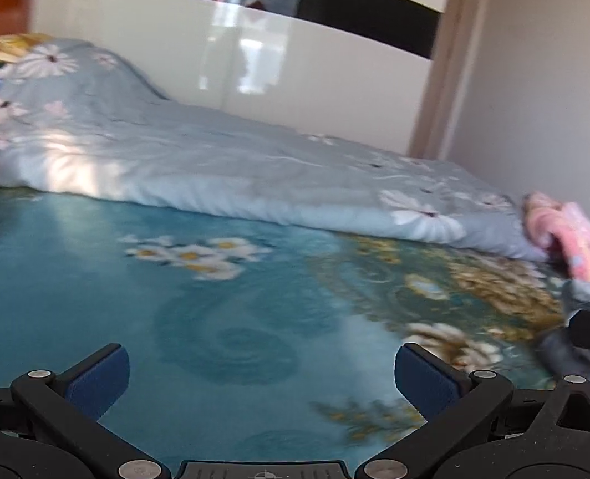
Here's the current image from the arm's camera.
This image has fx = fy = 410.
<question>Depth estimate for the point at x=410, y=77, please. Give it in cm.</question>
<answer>about 206 centimetres</answer>
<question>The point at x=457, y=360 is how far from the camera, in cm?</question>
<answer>about 49 centimetres</answer>
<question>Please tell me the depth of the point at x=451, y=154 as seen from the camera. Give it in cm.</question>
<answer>about 357 centimetres</answer>
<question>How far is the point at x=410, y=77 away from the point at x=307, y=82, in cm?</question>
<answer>about 57 centimetres</answer>
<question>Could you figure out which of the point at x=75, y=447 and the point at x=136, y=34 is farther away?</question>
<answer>the point at x=136, y=34</answer>
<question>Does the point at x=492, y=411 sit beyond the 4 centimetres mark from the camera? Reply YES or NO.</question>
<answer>YES</answer>
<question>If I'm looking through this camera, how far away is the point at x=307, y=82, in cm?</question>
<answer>about 197 centimetres</answer>
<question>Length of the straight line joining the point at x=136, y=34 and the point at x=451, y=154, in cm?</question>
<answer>about 288 centimetres</answer>
